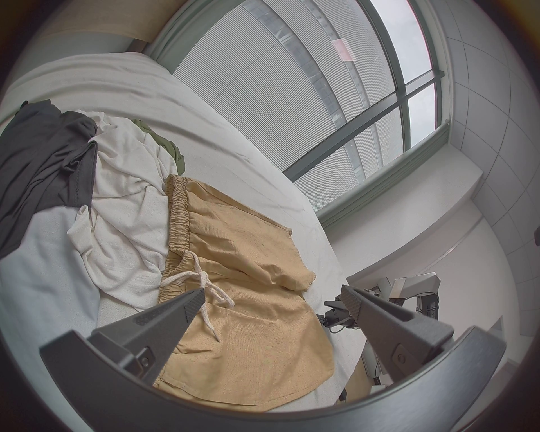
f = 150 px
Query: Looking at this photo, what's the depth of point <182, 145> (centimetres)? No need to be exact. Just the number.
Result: 34
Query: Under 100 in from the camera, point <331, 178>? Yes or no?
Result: Yes.
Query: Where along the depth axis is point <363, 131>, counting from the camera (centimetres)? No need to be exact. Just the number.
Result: 119
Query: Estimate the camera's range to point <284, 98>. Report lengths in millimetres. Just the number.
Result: 964
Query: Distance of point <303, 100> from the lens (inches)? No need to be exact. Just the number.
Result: 39
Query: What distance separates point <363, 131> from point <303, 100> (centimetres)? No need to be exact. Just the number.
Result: 71
